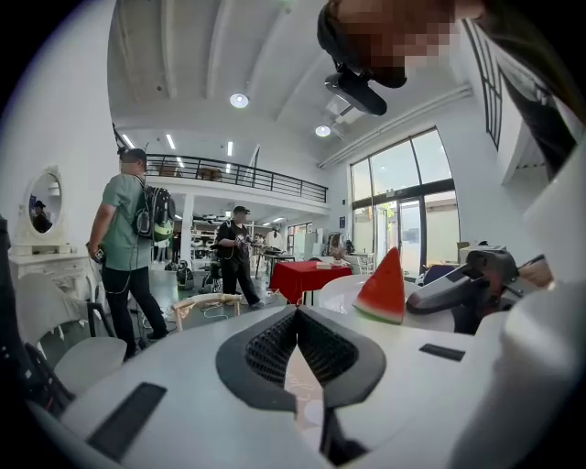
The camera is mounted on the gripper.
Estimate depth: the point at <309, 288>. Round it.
51 inches.
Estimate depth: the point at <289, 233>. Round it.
346 inches.
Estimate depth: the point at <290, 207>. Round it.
202 inches.
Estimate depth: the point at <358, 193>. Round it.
199 inches.
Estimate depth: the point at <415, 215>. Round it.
128 inches.
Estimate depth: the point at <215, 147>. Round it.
213 inches.
